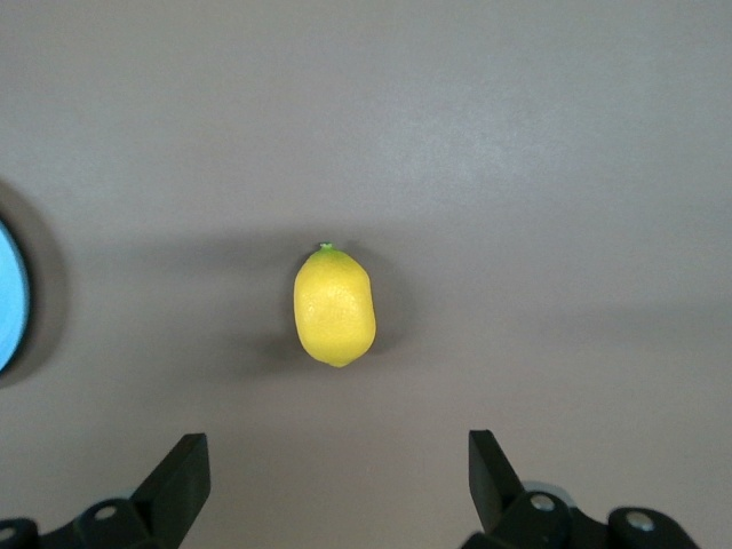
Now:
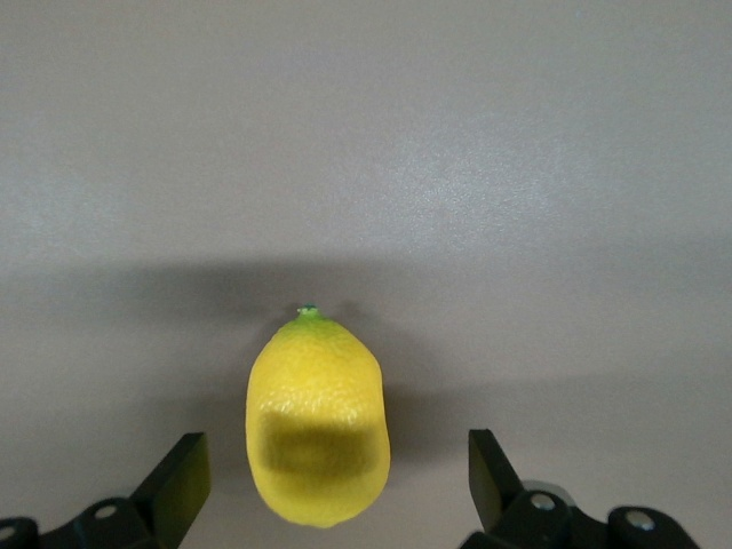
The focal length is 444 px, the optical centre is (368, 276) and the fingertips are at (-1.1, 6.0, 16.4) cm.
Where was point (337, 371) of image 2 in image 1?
[343, 276]
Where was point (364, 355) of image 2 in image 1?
[358, 268]
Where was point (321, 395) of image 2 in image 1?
[335, 288]
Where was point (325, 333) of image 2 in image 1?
[336, 257]
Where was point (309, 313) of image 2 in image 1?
[327, 246]
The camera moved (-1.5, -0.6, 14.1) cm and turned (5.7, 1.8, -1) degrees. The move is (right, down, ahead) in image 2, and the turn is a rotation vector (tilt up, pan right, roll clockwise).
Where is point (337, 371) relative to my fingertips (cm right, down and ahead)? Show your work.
In image 1: (343, 276)
Lens distortion: small
With the camera's turn undone = (343, 276) rotated by (-5.7, -1.8, 1) degrees = (328, 320)
Shift in y = 320 - 371 = -51 px
Pixels from centre = 320 - 276 = 44 px
Depth = (focal length * move down - pixels from centre * move ahead) / shift = (444 * (-0.6) - 44 * 14.1) / (-51) = (-266.4 - 620.4) / (-51) = -886.8 / (-51) = 17.4 cm
Right of the camera = (x - centre x) * depth / focal length = (337 - 368) * 17.4 / 444 = -1.2 cm
Down from the camera = (y - centre y) * depth / focal length = (371 - 276) * 17.4 / 444 = 3.7 cm
From the fingertips = (right, down, depth) - fingertips = (-1.2, 3.7, 17.4) - (-1.1, 6.0, 16.4) = (-0.1, -2.3, 1.0) cm
Would closing now pinch that exact spot? no
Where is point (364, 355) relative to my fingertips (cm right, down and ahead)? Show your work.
In image 1: (358, 268)
Lens distortion: small
With the camera's turn undone = (358, 268) rotated by (-5.7, -1.8, 1) degrees = (344, 312)
Shift in y = 312 - 355 = -43 px
Pixels from centre = 312 - 276 = 36 px
Depth = (focal length * move down - pixels from centre * move ahead) / shift = (444 * (-0.6) - 36 * 14.1) / (-43) = (-266.4 - 507.6) / (-43) = -774 / (-43) = 18.0 cm
Right of the camera = (x - centre x) * depth / focal length = (364 - 368) * 18.0 / 444 = -0.2 cm
Down from the camera = (y - centre y) * depth / focal length = (355 - 276) * 18.0 / 444 = 3.2 cm
From the fingertips = (right, down, depth) - fingertips = (-0.2, 3.2, 18.0) - (-1.1, 6.0, 16.4) = (0.9, -2.8, 1.6) cm
Would closing now pinch that exact spot? no
